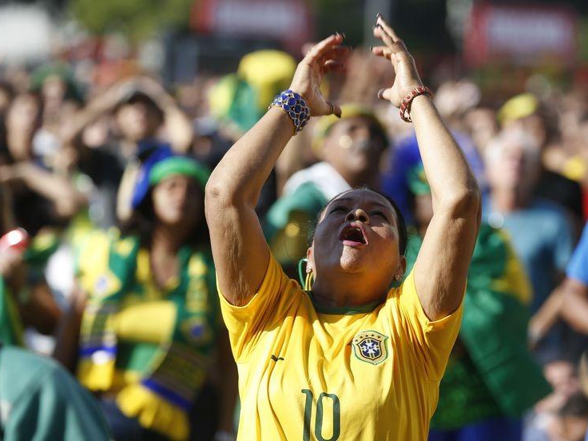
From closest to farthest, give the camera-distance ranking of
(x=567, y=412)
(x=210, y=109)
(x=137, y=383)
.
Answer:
(x=137, y=383), (x=567, y=412), (x=210, y=109)

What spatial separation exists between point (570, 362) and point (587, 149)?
1.92 m

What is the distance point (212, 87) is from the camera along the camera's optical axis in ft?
74.1

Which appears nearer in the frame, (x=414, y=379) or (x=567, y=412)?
(x=414, y=379)

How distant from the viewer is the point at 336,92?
70.9 feet

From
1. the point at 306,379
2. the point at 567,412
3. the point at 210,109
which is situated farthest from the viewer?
the point at 210,109

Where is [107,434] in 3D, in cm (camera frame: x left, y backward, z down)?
(54, -657, 62)

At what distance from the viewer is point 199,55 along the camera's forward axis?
29.6 metres

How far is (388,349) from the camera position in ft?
20.4

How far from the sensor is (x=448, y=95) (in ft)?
66.1

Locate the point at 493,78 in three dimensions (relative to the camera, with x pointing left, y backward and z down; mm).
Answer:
(-4878, -55196, -3470)

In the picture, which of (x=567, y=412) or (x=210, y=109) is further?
(x=210, y=109)

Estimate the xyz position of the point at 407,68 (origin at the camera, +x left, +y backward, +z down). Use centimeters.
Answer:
(-33, -656, -44)

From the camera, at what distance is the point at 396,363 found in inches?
243

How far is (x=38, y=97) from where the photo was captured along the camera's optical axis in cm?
1639

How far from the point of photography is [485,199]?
15041 millimetres

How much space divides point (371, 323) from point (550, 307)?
287 inches

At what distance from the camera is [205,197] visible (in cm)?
636

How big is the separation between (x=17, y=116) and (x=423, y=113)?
30.6ft

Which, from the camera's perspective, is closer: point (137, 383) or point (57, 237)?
point (137, 383)

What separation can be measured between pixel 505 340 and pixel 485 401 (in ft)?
1.02

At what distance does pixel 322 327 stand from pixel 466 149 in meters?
10.9

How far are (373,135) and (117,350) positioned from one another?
1799 millimetres
